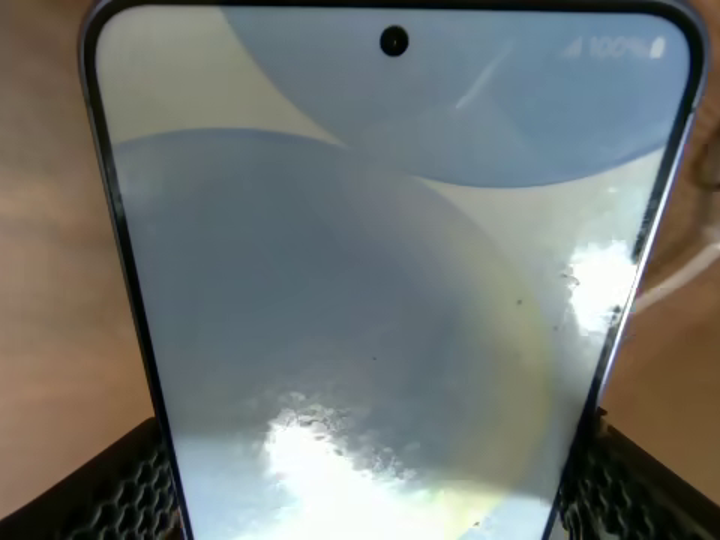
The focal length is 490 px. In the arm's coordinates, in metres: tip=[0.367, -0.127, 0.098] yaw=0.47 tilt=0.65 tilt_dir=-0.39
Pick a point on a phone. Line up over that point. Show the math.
Phone: pixel (389, 164)
Where the gripper would land: (344, 443)
Gap right in the picture ≈ 0.012 m
Gap up in the picture ≈ 0.055 m
Picture right, in the arm's axes = (cos(yaw), sin(yaw)) = (cos(0.47), sin(0.47)) = (0.892, 0.453)
Picture up, in the arm's axes = (-sin(yaw), cos(yaw)) = (-0.453, 0.892)
Move = gap right × picture right + gap up × picture up = 0.012 × (0.892, 0.453) + 0.055 × (-0.453, 0.892) = (-0.014, 0.054) m
New position = tip + move = (0.367, -0.127) + (-0.014, 0.054) = (0.353, -0.073) m
Length of the move = √((-0.014)² + 0.054²) = 0.056 m
Lined up already (within 0.02 m)? 0.056 ≥ 0.02, so no
